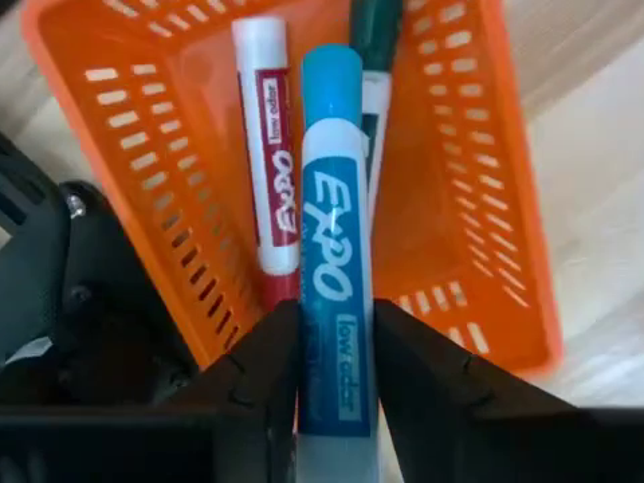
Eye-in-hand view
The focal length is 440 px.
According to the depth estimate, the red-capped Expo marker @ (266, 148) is 15.3 cm from the camera.
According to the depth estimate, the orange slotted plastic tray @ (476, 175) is 14.7 cm from the camera.
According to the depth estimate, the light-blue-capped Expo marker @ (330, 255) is 9.4 cm from the camera.
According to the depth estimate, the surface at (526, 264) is 13.6 cm from the camera.
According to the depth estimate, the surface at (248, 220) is 18.3 cm from the camera.
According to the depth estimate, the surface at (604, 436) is 3.8 cm from the camera.
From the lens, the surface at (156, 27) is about 14.6 cm away.
